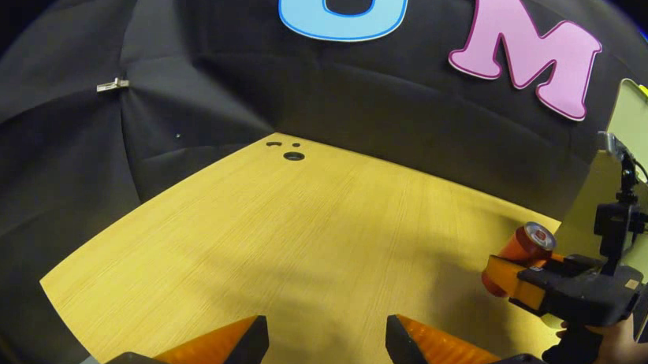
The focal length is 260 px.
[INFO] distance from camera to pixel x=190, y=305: 0.243 metres.
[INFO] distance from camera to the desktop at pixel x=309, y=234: 0.401 metres.
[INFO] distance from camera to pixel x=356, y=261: 0.359 metres.
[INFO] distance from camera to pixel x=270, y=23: 0.485 metres.
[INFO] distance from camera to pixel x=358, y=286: 0.315 metres.
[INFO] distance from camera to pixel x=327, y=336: 0.238 metres.
